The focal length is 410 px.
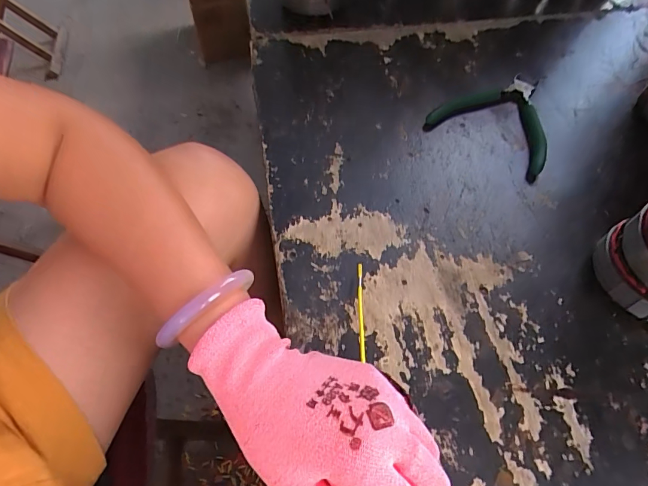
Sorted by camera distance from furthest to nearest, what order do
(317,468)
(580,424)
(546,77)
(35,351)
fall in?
(546,77)
(35,351)
(580,424)
(317,468)

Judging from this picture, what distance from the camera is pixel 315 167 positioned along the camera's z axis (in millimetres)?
415

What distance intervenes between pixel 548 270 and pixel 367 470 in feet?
0.860

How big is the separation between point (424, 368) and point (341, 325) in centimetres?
6.9

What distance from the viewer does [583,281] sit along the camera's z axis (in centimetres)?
35.7

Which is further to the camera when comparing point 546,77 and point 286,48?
point 286,48

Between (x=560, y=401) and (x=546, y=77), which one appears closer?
(x=560, y=401)

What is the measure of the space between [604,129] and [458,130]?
0.168 meters

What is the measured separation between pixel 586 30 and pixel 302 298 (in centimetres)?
53.6

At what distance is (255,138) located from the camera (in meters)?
1.327

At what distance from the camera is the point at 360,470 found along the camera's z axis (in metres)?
0.184

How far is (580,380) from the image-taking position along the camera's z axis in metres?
0.307

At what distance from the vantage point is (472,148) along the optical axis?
0.437 meters

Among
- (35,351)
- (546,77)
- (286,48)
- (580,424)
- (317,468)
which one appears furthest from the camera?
(286,48)

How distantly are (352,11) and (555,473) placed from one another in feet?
1.976

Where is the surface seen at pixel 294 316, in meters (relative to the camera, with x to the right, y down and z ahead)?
(-0.024, 0.058, 0.325)

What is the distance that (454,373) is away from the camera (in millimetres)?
306

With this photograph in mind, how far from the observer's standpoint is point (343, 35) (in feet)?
1.808

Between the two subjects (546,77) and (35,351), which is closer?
(35,351)

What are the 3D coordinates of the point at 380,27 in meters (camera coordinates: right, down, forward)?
(0.076, -0.292, 0.561)

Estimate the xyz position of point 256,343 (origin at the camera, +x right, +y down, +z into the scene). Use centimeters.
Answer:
(-3.8, 5.7, 23.2)

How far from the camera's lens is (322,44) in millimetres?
531

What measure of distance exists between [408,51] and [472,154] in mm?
178
